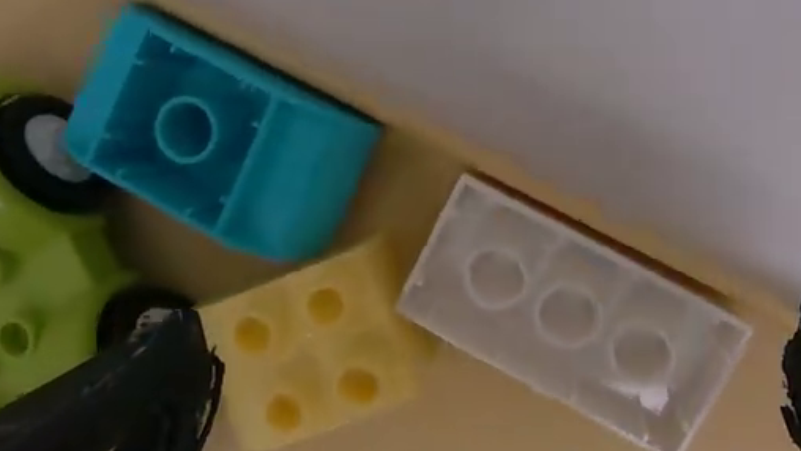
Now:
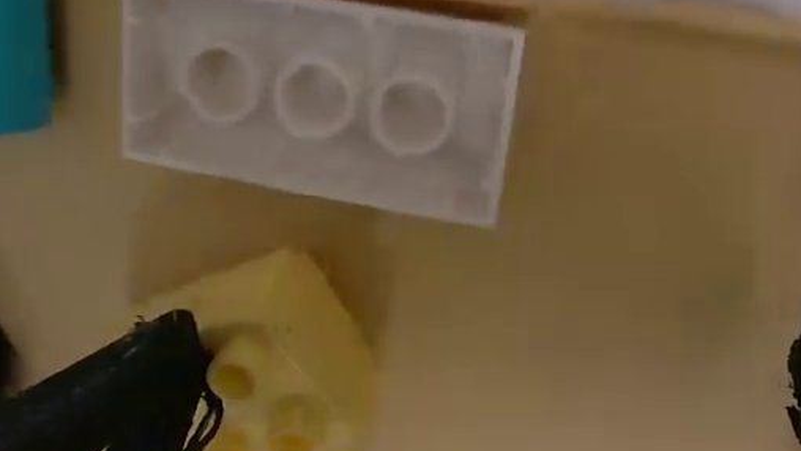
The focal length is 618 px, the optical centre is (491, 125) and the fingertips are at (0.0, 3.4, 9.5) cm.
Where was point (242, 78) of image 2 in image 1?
[514, 280]
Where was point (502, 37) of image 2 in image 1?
[721, 318]
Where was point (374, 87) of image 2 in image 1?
[617, 323]
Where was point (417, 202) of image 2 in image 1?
[622, 423]
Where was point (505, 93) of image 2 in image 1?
[723, 367]
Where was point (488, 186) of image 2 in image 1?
[687, 429]
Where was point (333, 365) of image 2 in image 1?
out of view
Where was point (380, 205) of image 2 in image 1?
[595, 418]
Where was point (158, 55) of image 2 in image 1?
[456, 243]
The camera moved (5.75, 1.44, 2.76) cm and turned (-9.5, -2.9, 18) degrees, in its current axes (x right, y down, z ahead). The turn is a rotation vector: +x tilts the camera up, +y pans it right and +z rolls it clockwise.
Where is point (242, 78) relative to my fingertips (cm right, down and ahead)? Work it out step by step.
Same point in image 1: (514, 280)
Lens distortion: small
With the camera's turn undone = (514, 280) rotated by (9.5, 2.9, -18) degrees = (574, 158)
Parallax in x = 574 − 242 = 332 px
Pixels from centre = 574 − 491 = 83 px
Depth = (focal length × move right − pixels from centre × move ahead) ÷ parallax = (618 × 5.75 − 83 × 2.76) ÷ 332 = (3553.5 − 229.08) ÷ 332 = 3324.42 ÷ 332 = 10.0 cm
Right of the camera = (x − centre x) × depth ÷ focal length = (242 − 491) × 10.0 ÷ 618 = -4.0 cm
Down from the camera = (y − centre y) × depth ÷ focal length = (78 − 125) × 10.0 ÷ 618 = -0.8 cm
Offset = (right, down, depth) − fingertips = (-4.0, -0.8, 10.0) − (0.0, 3.4, 9.5) = (-4.0, -4.2, 0.5) cm
Would closing now pinch that exact spot? no
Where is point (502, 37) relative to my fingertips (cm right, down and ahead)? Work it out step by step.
Same point in image 1: (721, 318)
Lens distortion: small
With the camera's turn undone = (721, 318) rotated by (9.5, 2.9, -18) degrees = (783, 131)
Parallax in x = 783 − 502 = 281 px
Pixels from centre = 783 − 491 = 292 px
Depth = (focal length × move right − pixels from centre × move ahead) ÷ parallax = (618 × 5.75 − 292 × 2.76) ÷ 281 = (3553.5 − 805.92) ÷ 281 = 2747.58 ÷ 281 = 9.8 cm
Right of the camera = (x − centre x) × depth ÷ focal length = (502 − 491) × 9.8 ÷ 618 = 0.2 cm
Down from the camera = (y − centre y) × depth ÷ focal length = (37 − 125) × 9.8 ÷ 618 = -1.4 cm
Offset = (right, down, depth) − fingertips = (0.2, -1.4, 9.8) − (0.0, 3.4, 9.5) = (0.2, -4.8, 0.3) cm
Would closing now pinch that exact spot? no
